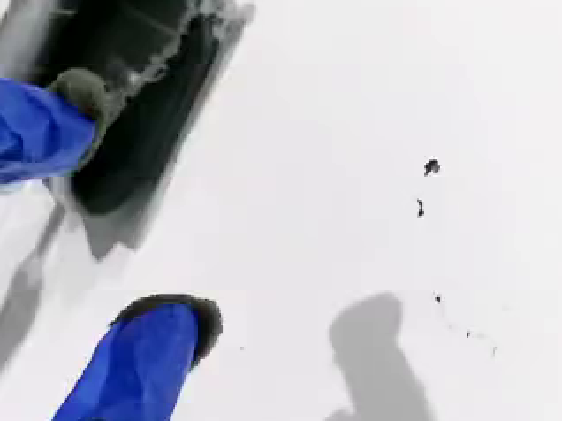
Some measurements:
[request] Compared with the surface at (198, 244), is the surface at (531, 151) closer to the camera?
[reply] Yes.
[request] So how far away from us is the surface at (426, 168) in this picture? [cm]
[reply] Roughly 15.2 cm from the viewpoint.
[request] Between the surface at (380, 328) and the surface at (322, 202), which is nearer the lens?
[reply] Going with the surface at (380, 328).
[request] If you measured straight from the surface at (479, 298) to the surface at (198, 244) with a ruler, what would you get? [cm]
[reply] My estimate is 9.5 cm.
